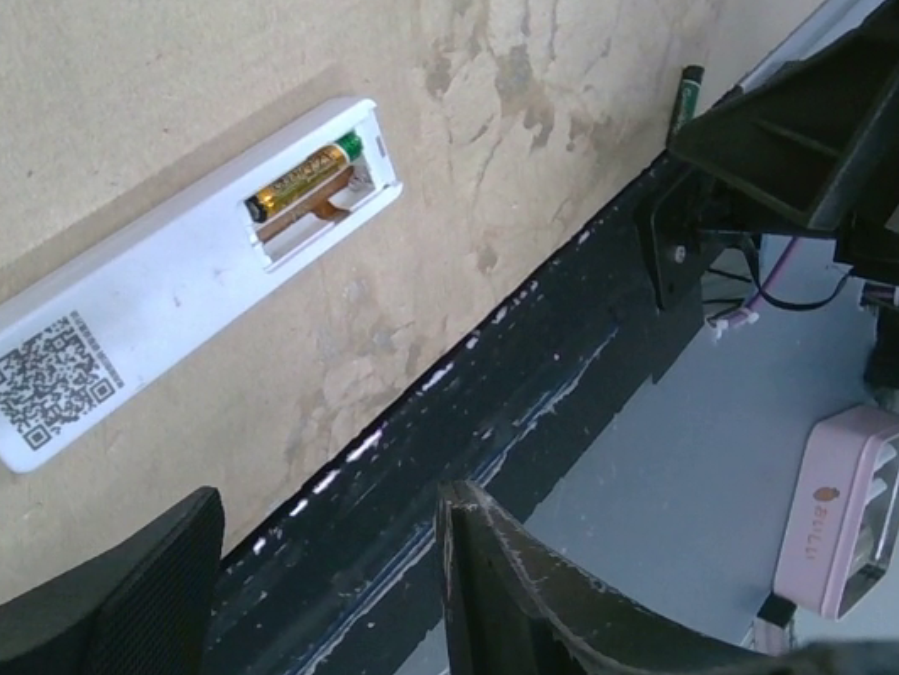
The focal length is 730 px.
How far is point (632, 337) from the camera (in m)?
0.41
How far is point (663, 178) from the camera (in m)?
0.40
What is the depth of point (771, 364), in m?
0.57
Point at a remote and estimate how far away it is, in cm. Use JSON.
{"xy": [141, 298], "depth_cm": 19.2}
